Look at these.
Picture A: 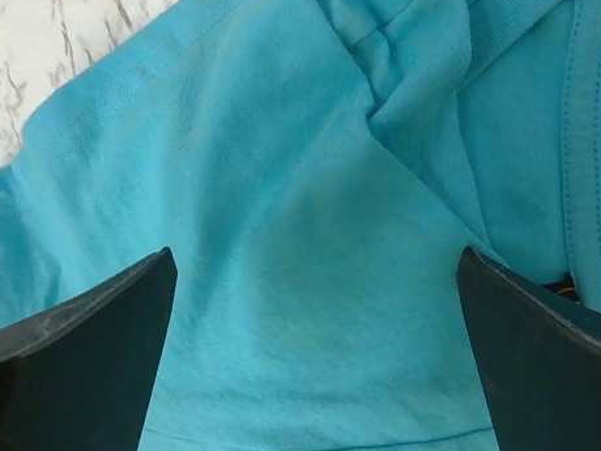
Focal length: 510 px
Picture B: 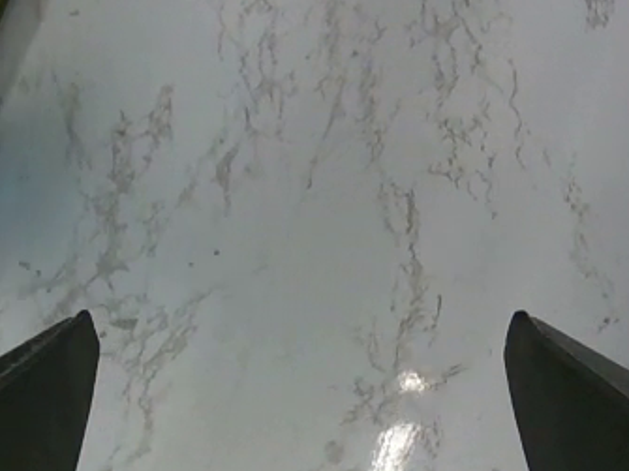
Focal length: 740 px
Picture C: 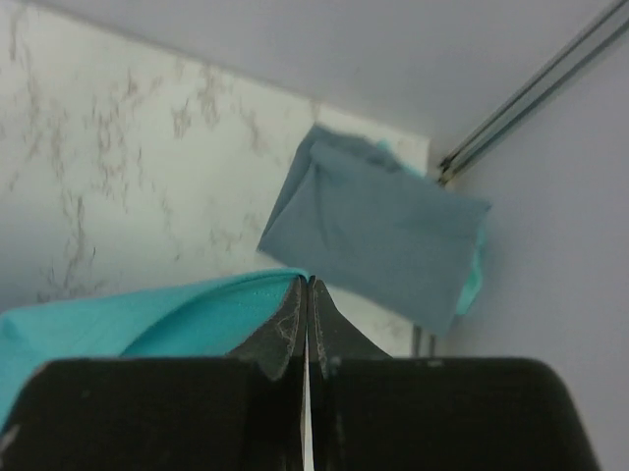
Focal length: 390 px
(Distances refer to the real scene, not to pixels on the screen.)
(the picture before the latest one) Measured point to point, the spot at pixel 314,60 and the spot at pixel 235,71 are 2.6 in apart.
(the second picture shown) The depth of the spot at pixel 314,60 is 20.2 in.
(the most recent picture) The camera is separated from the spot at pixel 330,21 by 18.7 in.
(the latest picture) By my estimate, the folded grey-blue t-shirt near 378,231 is 19.0 in from the camera.
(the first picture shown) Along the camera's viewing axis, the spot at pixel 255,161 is 6.2 in out.
